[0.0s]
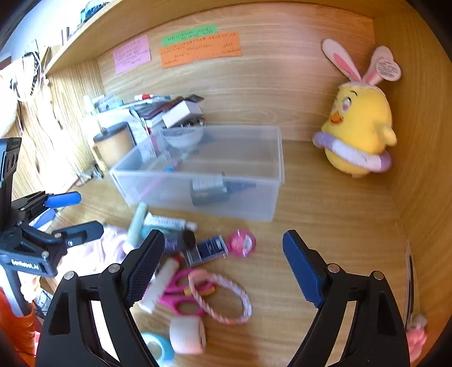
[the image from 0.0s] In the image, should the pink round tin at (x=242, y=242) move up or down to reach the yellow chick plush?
up
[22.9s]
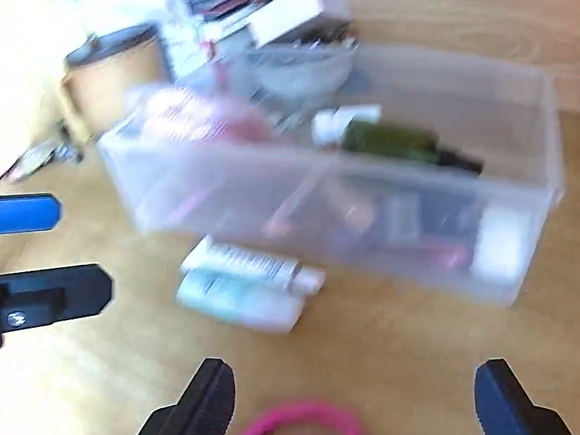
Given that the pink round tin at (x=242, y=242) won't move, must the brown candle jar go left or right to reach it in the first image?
right
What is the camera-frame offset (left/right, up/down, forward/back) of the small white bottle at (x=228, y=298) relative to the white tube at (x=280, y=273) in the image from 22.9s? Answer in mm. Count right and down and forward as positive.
(-26, +13, -10)
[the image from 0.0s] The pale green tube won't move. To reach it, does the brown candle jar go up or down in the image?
down
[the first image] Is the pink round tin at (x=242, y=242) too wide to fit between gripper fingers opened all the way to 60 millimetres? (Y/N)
N
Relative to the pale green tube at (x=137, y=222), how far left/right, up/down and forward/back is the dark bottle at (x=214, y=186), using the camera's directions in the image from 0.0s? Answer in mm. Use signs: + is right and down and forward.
(+113, -52, -20)
